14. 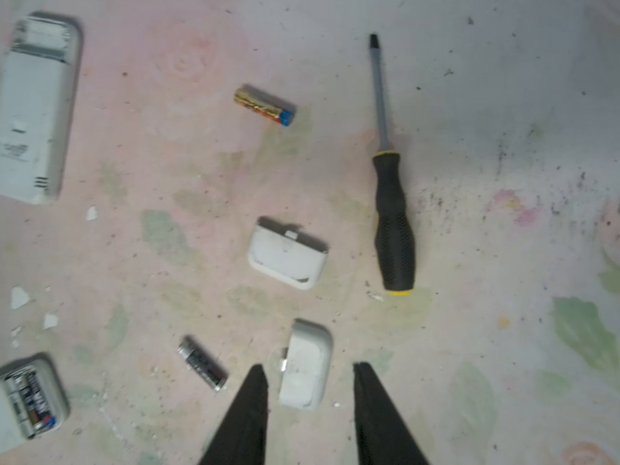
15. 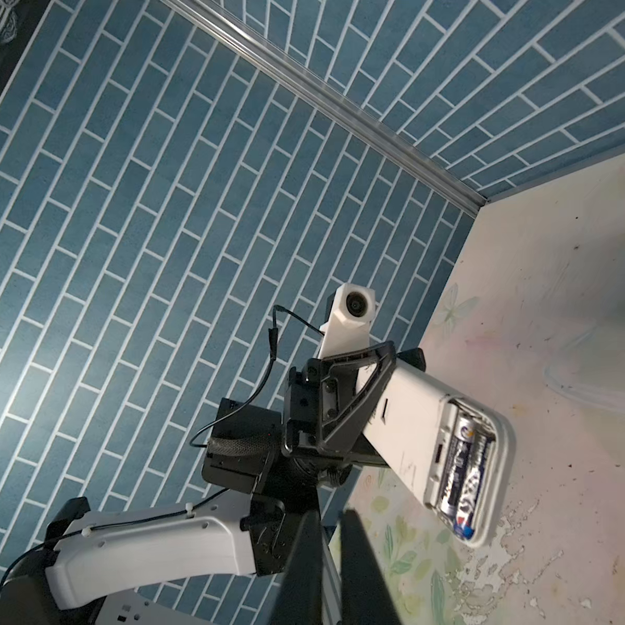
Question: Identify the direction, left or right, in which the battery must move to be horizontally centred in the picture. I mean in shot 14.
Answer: right

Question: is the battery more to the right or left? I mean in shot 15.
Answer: right

